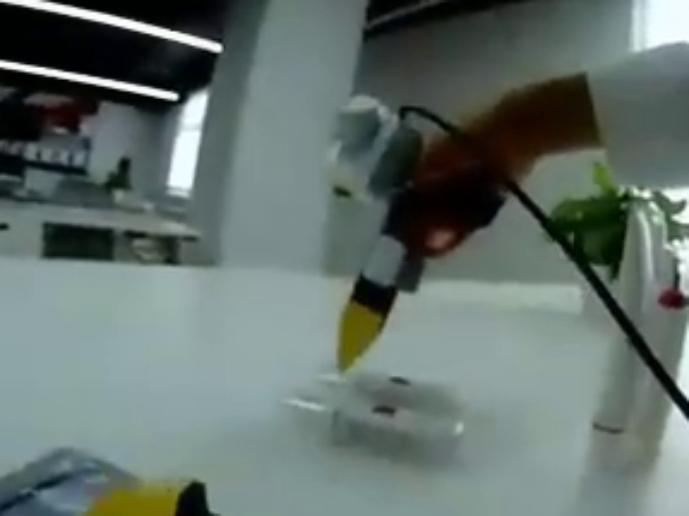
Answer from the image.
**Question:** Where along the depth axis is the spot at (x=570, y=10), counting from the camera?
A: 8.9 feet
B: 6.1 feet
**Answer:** A

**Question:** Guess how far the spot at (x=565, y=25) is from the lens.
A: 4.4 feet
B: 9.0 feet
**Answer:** B

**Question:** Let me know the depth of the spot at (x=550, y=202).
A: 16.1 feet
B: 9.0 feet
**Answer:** B

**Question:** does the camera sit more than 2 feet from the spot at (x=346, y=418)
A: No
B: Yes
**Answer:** A

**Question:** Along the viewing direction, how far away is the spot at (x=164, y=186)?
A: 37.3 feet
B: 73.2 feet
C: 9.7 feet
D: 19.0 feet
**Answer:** D

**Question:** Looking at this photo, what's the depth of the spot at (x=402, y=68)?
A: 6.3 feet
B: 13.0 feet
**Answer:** B

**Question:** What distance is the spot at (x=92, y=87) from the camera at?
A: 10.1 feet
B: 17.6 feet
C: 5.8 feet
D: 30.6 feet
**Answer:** B

